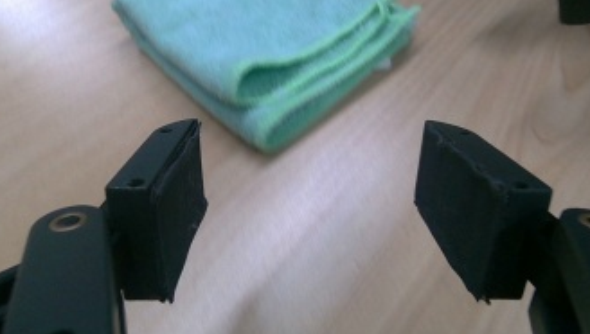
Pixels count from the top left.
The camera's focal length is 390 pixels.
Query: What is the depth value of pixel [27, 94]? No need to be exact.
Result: That's 0.20 meters.
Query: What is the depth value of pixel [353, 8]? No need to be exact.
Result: That's 0.21 meters.
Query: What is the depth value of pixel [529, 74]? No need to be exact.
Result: That's 0.21 meters.
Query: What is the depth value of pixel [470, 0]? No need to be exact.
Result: That's 0.25 meters.
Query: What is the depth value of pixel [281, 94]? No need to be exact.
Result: That's 0.18 meters.
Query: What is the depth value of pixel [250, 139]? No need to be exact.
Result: That's 0.18 meters.
